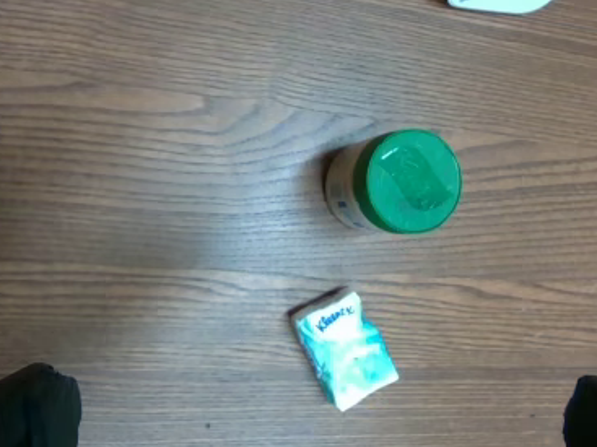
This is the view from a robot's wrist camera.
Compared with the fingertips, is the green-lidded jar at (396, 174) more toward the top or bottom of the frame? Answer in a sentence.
The green-lidded jar at (396, 174) is nearer the top of the frame than the fingertips.
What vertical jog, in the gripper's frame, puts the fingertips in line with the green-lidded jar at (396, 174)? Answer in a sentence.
Move 2.0 in down.
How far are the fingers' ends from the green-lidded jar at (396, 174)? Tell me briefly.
Approximately 9.3 in.
